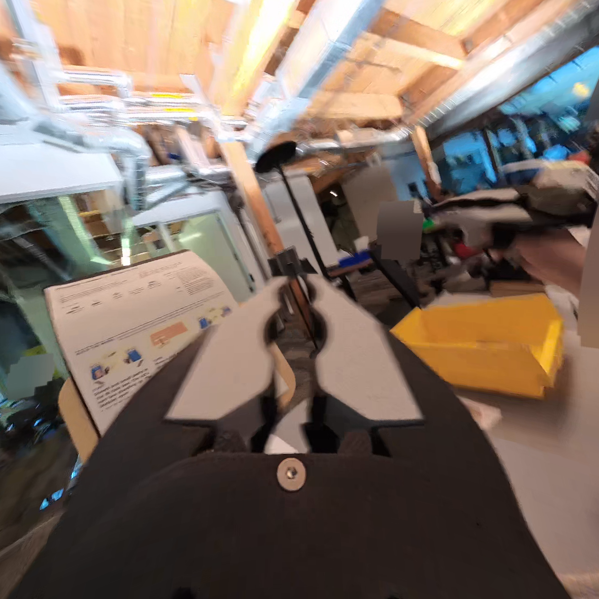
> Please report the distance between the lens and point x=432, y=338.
0.72 metres
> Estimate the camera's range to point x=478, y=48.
4.41 metres
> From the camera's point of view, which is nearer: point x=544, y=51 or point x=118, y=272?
point x=118, y=272
